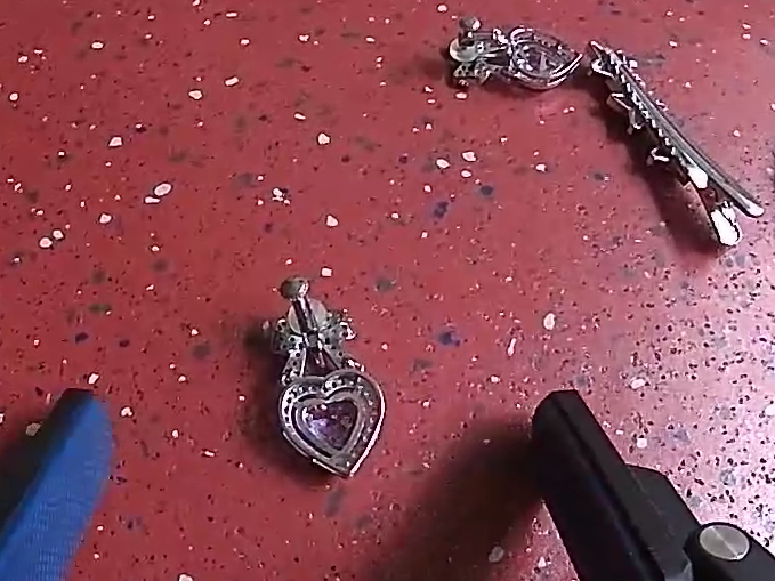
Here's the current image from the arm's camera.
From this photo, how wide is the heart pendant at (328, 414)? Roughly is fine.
It's about 2 cm across.
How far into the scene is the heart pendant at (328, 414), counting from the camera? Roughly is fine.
I'd estimate 12 cm.
